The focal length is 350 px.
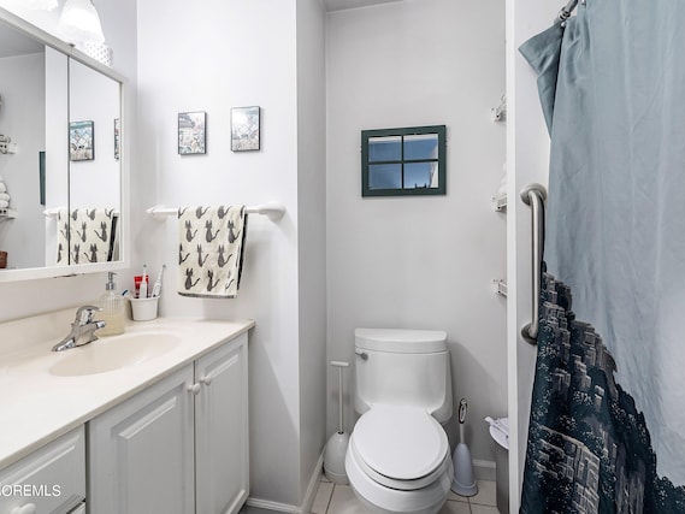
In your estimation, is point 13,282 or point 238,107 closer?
point 13,282

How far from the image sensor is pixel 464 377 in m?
1.86

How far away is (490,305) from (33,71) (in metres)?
2.07

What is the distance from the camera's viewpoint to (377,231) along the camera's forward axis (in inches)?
75.7

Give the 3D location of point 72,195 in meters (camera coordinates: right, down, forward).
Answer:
(-0.98, -0.22, 1.23)

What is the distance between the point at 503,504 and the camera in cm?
154

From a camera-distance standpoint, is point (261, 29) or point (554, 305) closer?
point (554, 305)

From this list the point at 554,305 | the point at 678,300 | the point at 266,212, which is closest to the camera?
the point at 678,300

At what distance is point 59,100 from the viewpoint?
118cm

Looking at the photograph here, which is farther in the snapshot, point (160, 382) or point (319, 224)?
point (319, 224)

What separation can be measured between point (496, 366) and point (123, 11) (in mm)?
2407

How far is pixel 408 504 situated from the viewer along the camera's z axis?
117 centimetres

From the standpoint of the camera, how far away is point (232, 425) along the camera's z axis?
1345mm

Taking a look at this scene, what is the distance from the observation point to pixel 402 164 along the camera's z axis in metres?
1.89

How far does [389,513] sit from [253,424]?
65 cm

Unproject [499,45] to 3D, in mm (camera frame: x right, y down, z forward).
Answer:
(775, -1055, 1795)

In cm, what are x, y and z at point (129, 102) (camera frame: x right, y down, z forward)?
(-92, -66, 148)

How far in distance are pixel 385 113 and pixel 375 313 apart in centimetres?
108

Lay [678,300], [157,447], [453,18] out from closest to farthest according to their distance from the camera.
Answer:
[678,300] < [157,447] < [453,18]

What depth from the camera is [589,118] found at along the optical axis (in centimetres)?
73

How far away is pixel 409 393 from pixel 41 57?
1.91 m

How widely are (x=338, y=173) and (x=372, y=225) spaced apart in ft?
1.13

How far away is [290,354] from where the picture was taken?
149 cm
